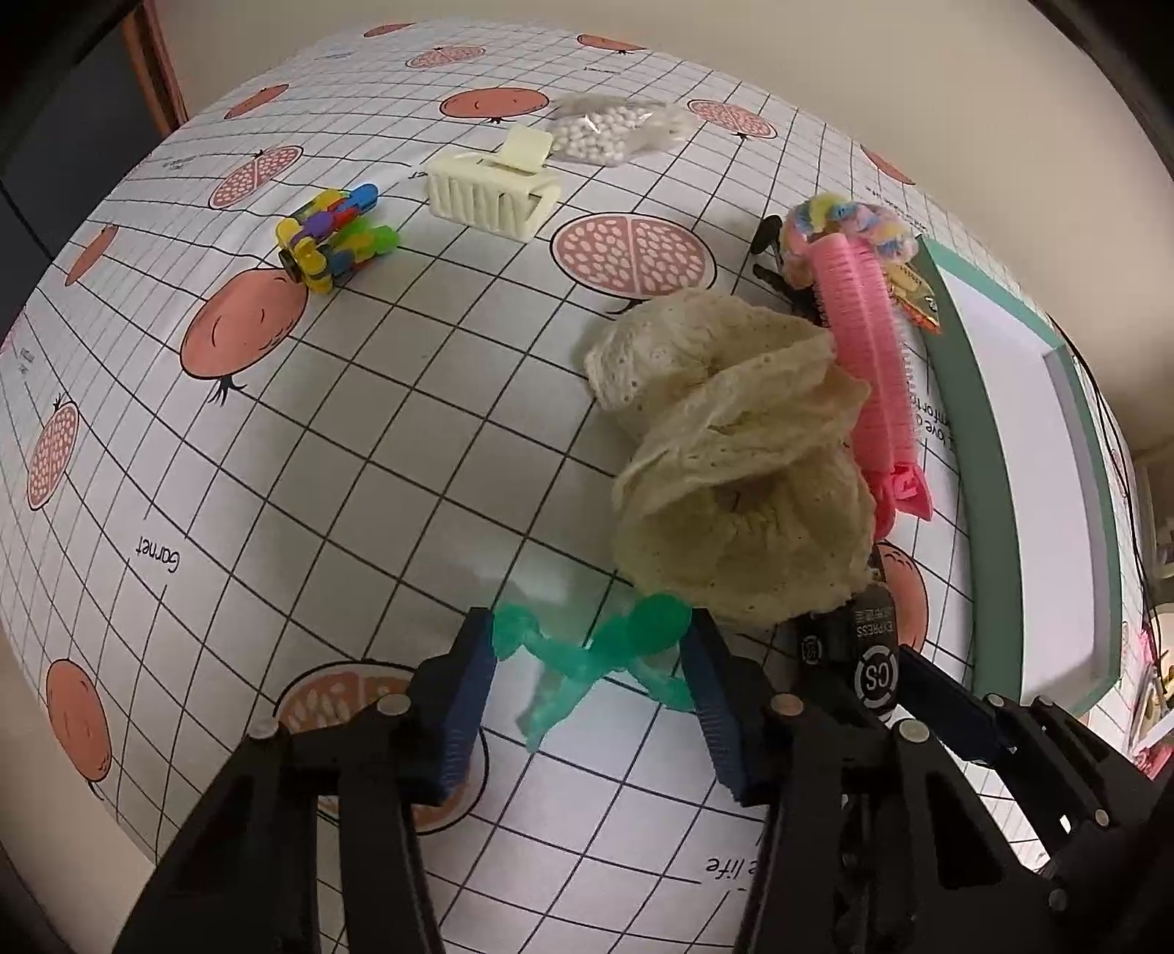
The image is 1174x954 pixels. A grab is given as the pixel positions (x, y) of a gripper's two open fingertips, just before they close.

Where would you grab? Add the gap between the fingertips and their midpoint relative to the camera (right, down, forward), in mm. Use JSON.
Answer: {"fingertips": [[408, 201], [583, 191]], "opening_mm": 80, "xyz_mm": [-40, -140, 164]}

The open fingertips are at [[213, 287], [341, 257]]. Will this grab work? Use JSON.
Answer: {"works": false, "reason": "finger_hits_object"}

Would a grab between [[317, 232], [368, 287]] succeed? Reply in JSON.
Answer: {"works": true}

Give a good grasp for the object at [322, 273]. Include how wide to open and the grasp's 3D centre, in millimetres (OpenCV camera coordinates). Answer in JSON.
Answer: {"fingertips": [[261, 266], [436, 262]], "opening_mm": 88, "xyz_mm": [-100, -99, 144]}

